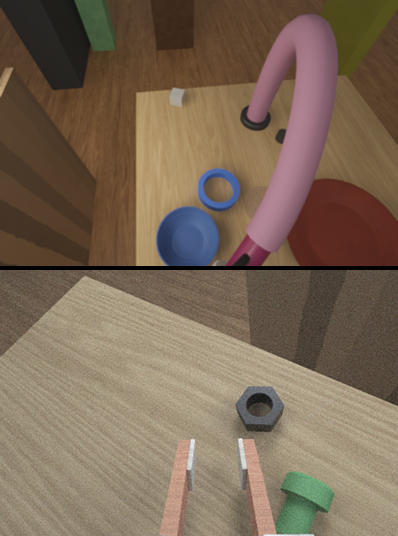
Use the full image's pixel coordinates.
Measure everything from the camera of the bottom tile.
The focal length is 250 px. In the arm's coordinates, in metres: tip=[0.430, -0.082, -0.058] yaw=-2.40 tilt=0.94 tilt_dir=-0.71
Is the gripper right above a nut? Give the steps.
Nut: pixel (260, 397)
Where the gripper would land if lowered straight down: (222, 458)
Error right in the image ≈ 0.027 m
Error up in the image ≈ 0.037 m
Image right, in the arm's axes = (cos(yaw), sin(yaw)) = (cos(-2.40), sin(-2.40)) = (-0.737, -0.675)
Image up, in the arm's axes = (-sin(yaw), cos(yaw)) = (0.675, -0.737)
Move = error right * image right + error up * image up = 0.027 * (-0.737, -0.675) + 0.037 * (0.675, -0.737) = (0.005, -0.045) m
Target = tip + move = (0.430, -0.082) + (0.005, -0.045) = (0.435, -0.127) m
Length of the move = sqrt(0.005^2 + (-0.045)^2) = 0.045 m
Lined up (within 0.02 m)? 0.045 >= 0.02, so no
